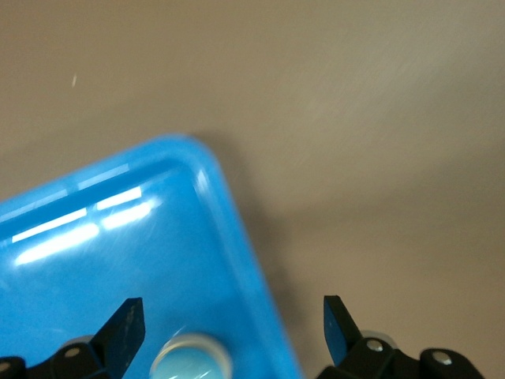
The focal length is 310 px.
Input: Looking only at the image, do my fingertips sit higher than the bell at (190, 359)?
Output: yes
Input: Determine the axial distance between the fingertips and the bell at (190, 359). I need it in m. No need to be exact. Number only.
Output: 0.06
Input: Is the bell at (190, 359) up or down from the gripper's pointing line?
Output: down
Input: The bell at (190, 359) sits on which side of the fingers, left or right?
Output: left
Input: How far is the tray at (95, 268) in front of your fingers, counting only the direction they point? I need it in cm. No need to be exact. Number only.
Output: 9
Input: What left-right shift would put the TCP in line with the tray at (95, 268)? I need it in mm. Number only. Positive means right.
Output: -120
